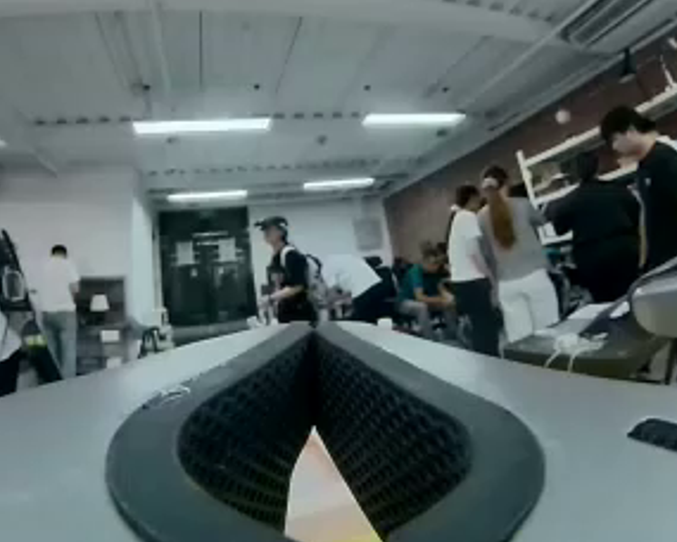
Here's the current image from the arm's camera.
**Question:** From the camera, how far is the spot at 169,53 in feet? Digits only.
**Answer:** 7.2

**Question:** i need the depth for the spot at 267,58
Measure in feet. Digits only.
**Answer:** 8.2

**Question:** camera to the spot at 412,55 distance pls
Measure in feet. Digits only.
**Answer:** 9.2

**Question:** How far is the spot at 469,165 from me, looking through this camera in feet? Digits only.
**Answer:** 16.6

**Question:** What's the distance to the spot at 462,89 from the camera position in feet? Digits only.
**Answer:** 12.0

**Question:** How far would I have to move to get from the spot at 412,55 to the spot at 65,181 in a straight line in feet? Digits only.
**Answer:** 14.9

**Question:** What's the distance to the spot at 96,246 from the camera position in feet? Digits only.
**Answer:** 13.4

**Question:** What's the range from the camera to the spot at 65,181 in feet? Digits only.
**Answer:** 12.8

